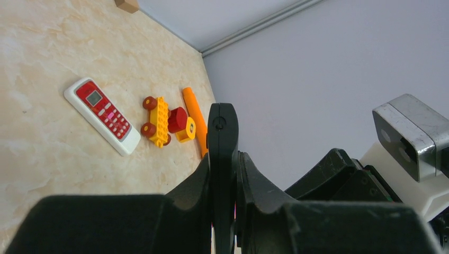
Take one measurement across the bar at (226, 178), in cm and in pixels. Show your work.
Real size ≈ 1.3 cm
Endpoints: (209, 178), (236, 178)
Size in pixels = 236 − 209 = 27 px
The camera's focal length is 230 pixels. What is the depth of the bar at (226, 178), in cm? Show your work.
Depth = focal length × real size ÷ size in pixels = 230 × 1.3 ÷ 27 = 11.1 cm
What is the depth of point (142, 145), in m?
0.432
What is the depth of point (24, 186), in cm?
24.3
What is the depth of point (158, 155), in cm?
46.4
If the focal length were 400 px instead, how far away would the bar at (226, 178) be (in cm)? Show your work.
Depth = focal length × real size ÷ size in pixels = 400 × 1.3 ÷ 27 = 19.3 cm
